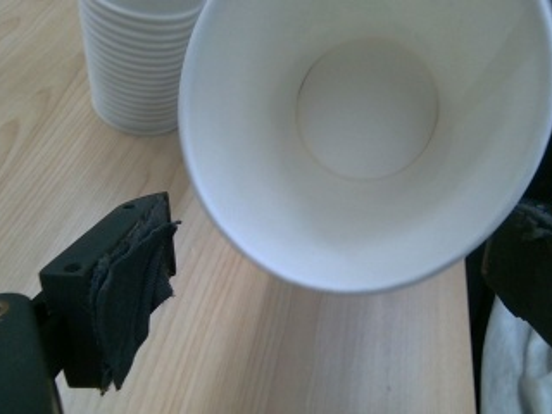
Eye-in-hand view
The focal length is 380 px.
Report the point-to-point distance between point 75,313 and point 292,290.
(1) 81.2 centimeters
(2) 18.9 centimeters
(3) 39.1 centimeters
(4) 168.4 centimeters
2

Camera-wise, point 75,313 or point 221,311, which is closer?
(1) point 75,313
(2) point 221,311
1

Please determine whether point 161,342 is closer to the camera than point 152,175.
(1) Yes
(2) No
1

